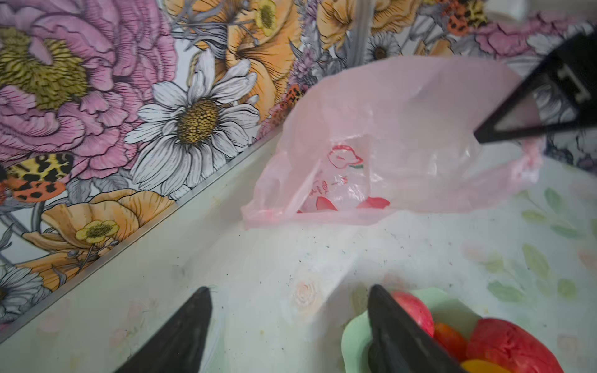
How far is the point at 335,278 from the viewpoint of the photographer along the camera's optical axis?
370mm

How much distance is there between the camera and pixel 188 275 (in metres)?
0.399

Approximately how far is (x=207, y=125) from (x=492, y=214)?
2.007ft

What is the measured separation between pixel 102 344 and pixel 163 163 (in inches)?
12.19

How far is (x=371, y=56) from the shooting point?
0.706 meters

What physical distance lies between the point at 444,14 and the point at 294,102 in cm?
42.1

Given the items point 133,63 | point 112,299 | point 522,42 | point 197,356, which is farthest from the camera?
point 522,42

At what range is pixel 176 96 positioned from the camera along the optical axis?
401 millimetres

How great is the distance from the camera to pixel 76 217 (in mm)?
386

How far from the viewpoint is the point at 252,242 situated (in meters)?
0.423

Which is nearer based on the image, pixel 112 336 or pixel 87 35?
pixel 87 35

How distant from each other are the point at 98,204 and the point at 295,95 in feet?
1.734

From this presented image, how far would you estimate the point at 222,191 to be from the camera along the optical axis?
1.663 feet

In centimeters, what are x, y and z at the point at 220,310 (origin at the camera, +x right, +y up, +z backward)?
(-12.0, -21.0, -36.0)

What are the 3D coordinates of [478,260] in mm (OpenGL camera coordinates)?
(325, -131, -364)

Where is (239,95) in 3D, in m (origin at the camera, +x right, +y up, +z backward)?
(-0.121, 0.185, -0.497)

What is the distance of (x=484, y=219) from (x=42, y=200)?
30.73 inches

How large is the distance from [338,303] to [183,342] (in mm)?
330

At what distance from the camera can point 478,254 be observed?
0.369m

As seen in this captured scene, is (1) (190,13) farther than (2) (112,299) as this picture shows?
No

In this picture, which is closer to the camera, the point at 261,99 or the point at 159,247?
the point at 159,247

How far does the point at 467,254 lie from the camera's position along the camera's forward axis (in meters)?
0.370

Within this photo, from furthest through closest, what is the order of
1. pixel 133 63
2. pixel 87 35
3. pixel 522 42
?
pixel 522 42 > pixel 133 63 > pixel 87 35
